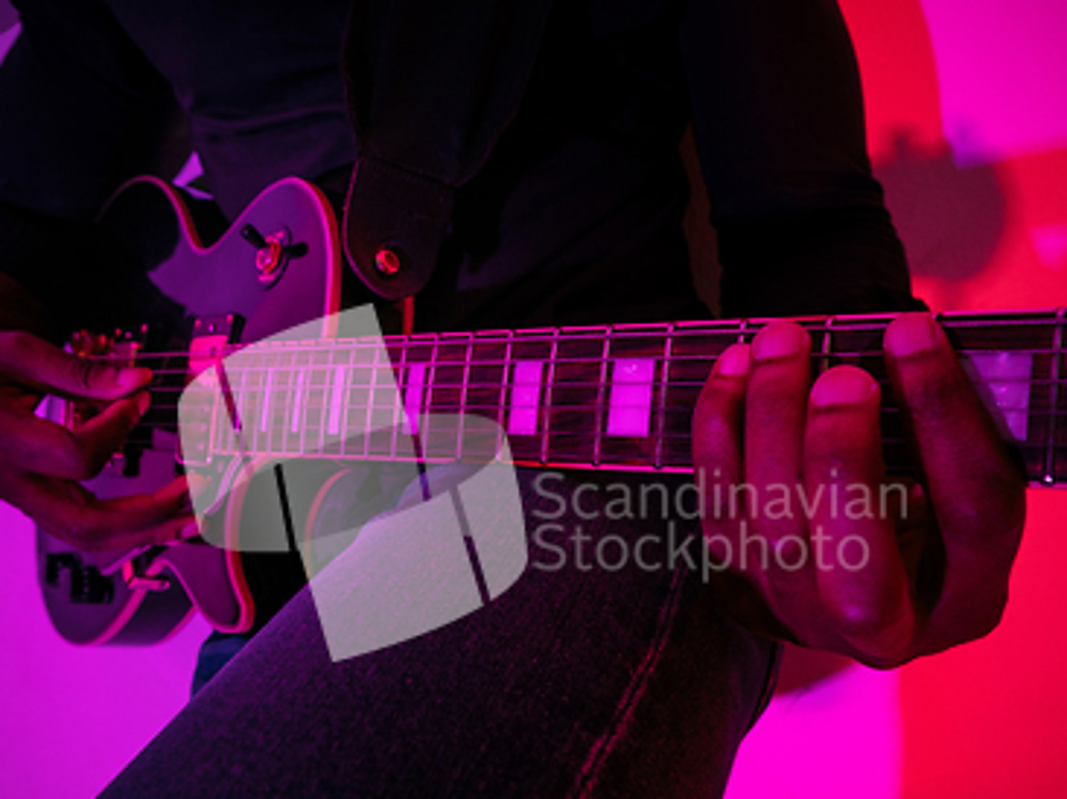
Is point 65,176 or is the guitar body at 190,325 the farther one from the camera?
Point 65,176
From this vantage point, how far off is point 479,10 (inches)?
13.1 inches
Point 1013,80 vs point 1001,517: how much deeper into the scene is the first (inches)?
5.4 inches
